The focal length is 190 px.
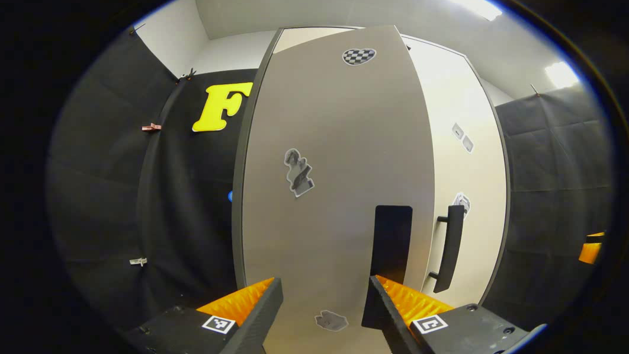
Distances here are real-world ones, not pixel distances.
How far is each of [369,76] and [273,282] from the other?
0.26 m

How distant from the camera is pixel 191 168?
28.85 inches

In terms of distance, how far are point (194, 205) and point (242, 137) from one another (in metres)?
0.61

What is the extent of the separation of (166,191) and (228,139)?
406 millimetres

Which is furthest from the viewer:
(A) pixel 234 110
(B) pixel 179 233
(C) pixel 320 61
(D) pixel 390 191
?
(A) pixel 234 110

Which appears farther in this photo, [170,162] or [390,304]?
[170,162]

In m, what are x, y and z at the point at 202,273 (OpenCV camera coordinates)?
(-0.532, 0.488, 0.662)

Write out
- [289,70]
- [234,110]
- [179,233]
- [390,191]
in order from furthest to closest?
[234,110]
[179,233]
[289,70]
[390,191]

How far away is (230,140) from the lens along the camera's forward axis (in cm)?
78.6

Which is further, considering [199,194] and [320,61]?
[199,194]

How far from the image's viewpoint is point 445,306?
65 millimetres

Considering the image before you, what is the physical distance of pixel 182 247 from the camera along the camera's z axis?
0.66m

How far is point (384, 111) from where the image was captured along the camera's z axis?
179 millimetres

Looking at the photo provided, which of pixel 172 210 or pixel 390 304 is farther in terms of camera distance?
pixel 172 210

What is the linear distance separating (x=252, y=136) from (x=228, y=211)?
1.849 ft

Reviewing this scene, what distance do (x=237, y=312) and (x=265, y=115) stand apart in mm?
292

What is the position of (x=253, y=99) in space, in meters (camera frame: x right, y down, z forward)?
(-0.116, -0.165, 0.317)

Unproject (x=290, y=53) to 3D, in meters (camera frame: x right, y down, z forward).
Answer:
(-0.051, -0.275, 0.295)

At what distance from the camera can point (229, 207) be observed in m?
0.74

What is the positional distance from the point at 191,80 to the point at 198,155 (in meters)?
0.58

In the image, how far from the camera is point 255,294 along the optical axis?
10.4 cm

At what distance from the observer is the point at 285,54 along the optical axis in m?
0.30

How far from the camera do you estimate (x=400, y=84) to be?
0.561 feet
